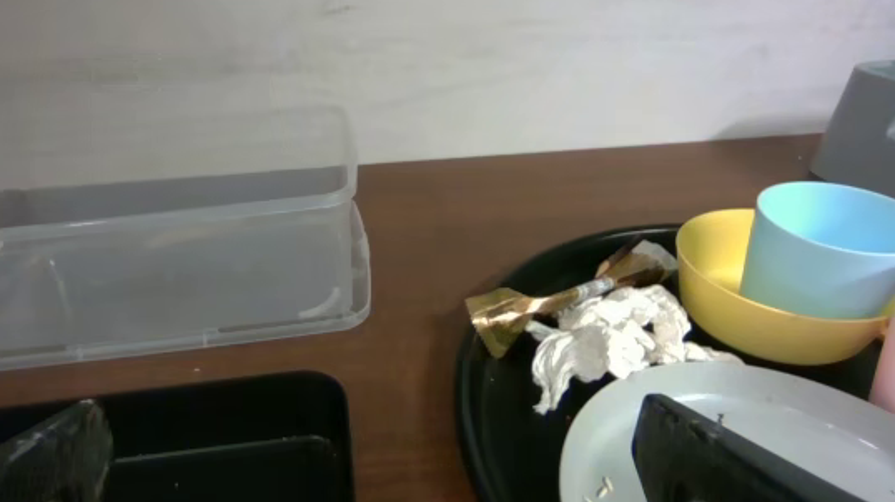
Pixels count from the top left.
Question: Which side of the image centre has room free of the plate located at (814, 424), right or left?
A: left
B: right
Answer: A: left

Question: From which side should air be blown at the plate located at (814, 424) to move it away from the photo's middle, right or left?
A: right
B: left
Answer: B: left

